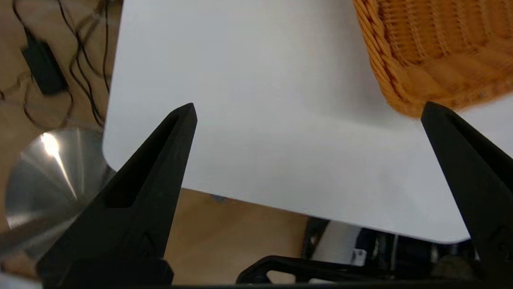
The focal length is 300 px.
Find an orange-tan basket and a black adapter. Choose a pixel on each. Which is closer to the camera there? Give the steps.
Orange-tan basket: pixel (455, 22), depth ≈ 30.6 cm
Black adapter: pixel (42, 66), depth ≈ 106.0 cm
Depths: 30.6 < 106.0
Closer to the camera: orange-tan basket
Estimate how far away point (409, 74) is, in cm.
29.7
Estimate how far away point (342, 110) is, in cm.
32.2
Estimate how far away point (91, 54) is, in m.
1.066
